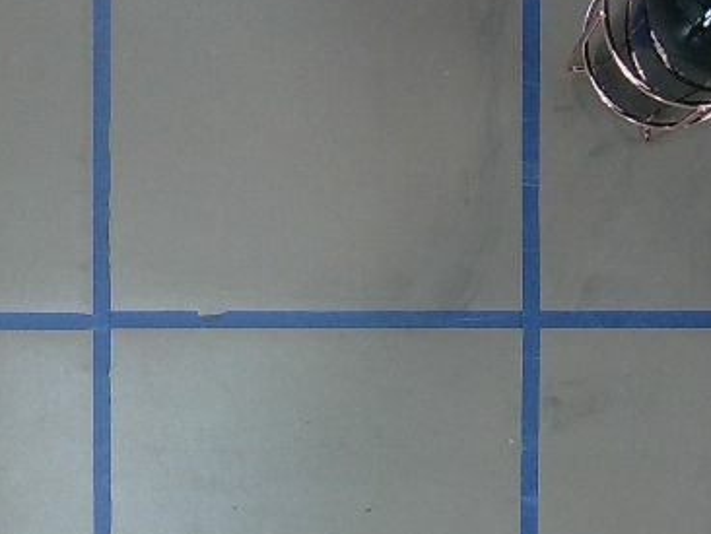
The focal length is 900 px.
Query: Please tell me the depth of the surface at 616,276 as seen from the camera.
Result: The surface at 616,276 sits about 49.7cm away.
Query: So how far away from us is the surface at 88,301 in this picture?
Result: Close to 53.1cm.
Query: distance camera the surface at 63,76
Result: I'd say 53.4cm.
